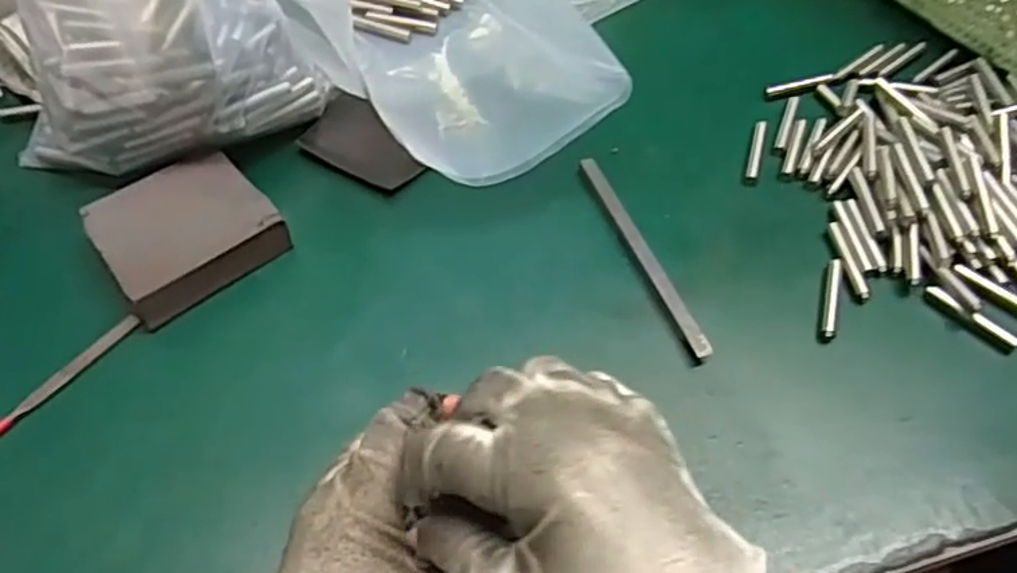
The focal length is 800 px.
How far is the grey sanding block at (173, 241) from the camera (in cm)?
40.5
